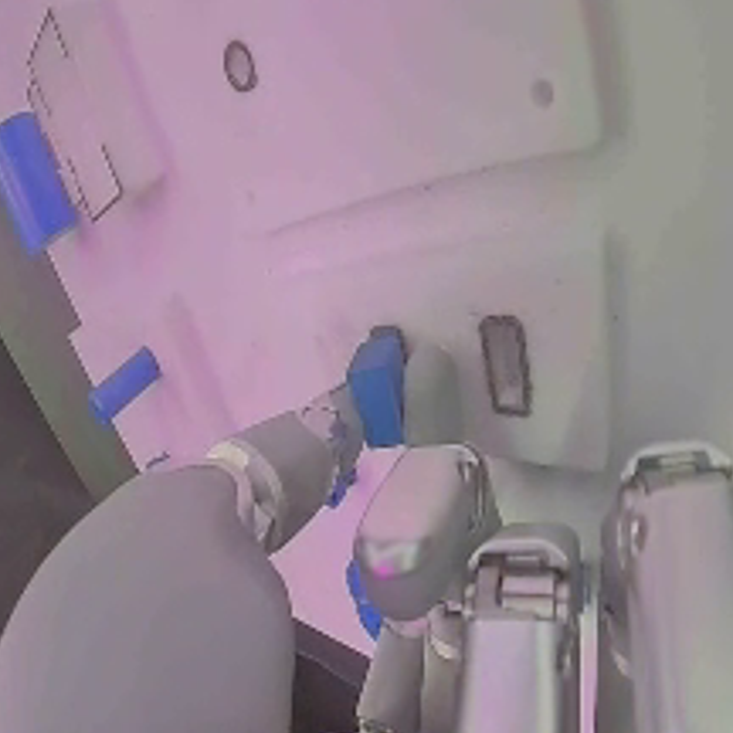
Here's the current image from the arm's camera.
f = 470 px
more distant of the spot at (45, 510) / the spot at (612, 52): spot at (45, 510)
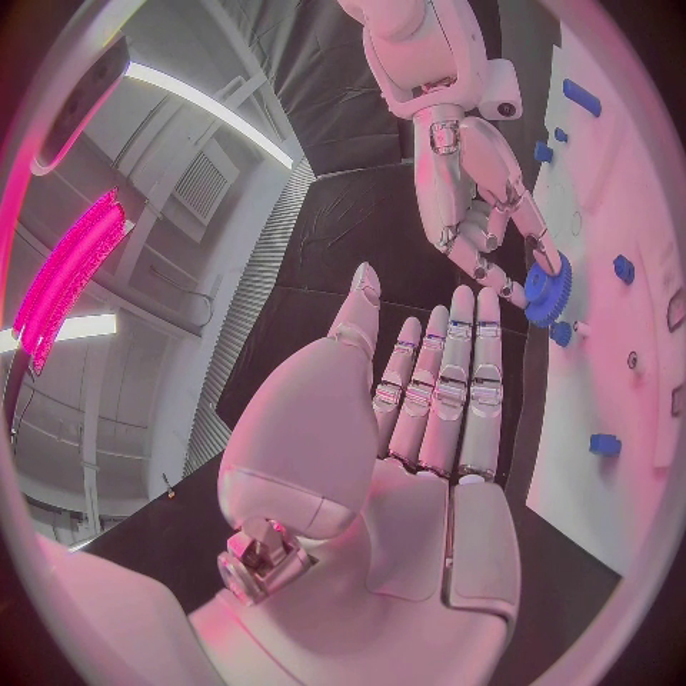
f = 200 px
more distant of the spot at (197, 399) / the spot at (332, 245): spot at (197, 399)
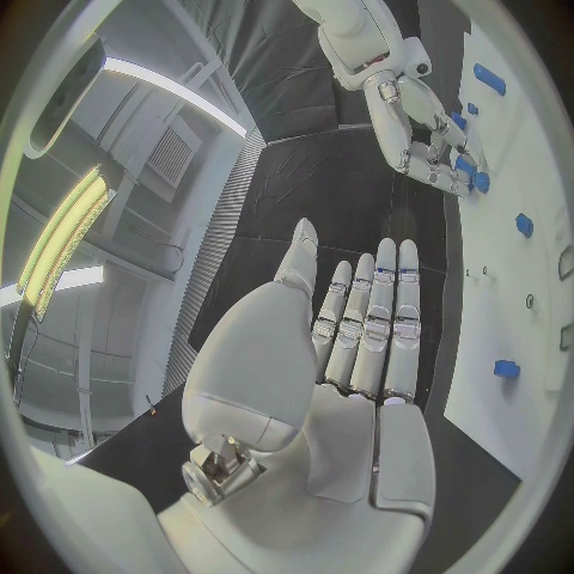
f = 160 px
more distant of the spot at (212, 318) / the spot at (185, 169): spot at (185, 169)
